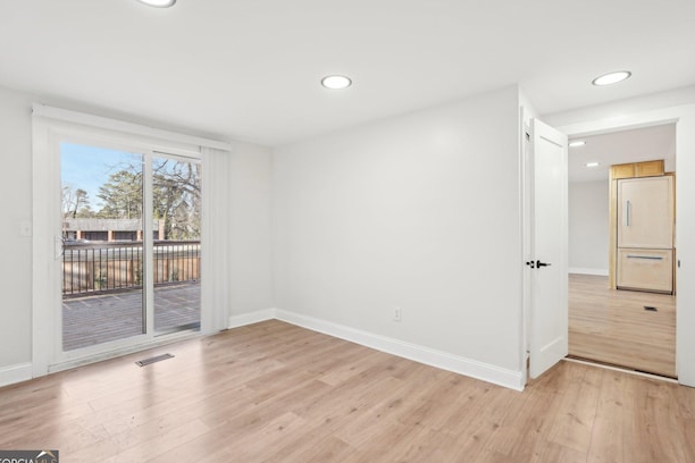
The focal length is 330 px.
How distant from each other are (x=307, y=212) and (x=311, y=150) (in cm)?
80

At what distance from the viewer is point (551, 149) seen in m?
2.98

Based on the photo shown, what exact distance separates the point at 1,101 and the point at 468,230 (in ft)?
13.1

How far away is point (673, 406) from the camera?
91.9 inches

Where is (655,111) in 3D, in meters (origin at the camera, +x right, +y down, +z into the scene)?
(2.52, -0.98, 2.72)

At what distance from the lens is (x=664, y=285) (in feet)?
20.7

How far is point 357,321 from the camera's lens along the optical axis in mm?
3800

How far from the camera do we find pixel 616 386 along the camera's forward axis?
2.67 metres

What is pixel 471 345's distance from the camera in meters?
2.89

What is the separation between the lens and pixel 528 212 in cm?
282

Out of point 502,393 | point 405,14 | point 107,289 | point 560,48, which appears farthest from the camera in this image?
point 107,289

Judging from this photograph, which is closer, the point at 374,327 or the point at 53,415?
the point at 53,415

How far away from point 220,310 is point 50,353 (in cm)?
156

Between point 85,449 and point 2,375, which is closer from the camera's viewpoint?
point 85,449

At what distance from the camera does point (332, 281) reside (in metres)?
4.07

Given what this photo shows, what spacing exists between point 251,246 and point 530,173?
340 centimetres

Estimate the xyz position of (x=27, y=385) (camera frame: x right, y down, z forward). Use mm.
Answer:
(-2576, 1242, 2718)

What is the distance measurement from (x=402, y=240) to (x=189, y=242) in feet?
8.37

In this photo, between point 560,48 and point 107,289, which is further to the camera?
point 107,289

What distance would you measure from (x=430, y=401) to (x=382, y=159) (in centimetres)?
229

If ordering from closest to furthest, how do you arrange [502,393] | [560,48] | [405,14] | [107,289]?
[405,14], [560,48], [502,393], [107,289]

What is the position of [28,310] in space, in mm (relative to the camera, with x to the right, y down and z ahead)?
(-2682, 666, 2841)

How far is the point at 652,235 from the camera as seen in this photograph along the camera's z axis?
21.1ft
